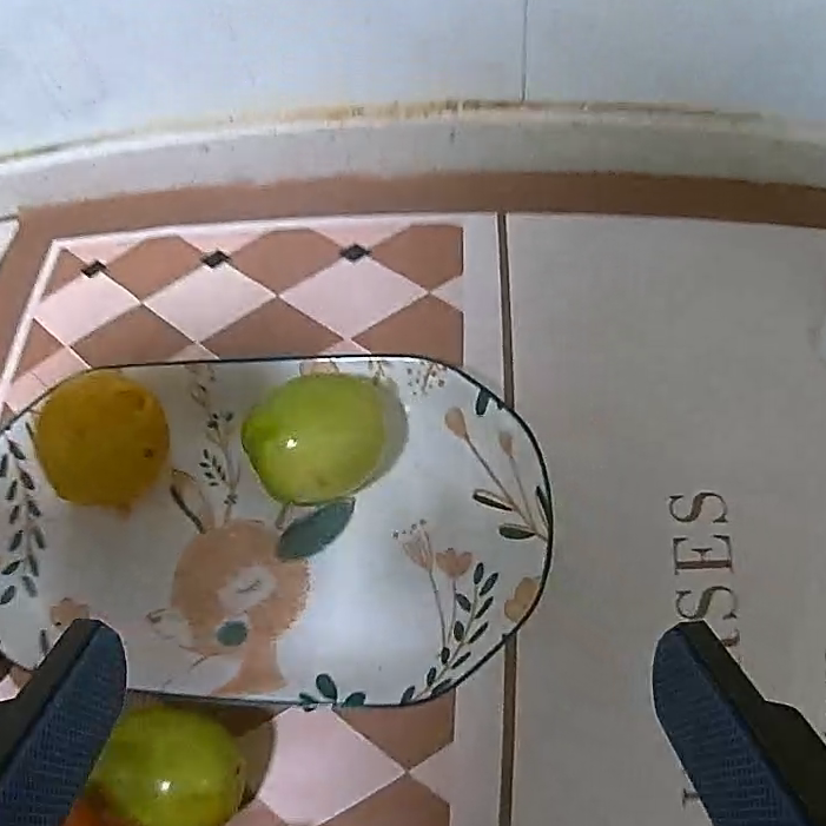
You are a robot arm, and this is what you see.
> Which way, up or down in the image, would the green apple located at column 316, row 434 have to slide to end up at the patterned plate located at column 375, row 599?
down
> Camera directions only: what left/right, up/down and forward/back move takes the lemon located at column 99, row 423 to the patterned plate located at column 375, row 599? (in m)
right: 0.114 meters, then down: 0.073 meters, then forward: 0.011 meters
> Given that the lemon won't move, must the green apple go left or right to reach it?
left
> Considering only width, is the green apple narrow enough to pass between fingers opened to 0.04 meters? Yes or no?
no
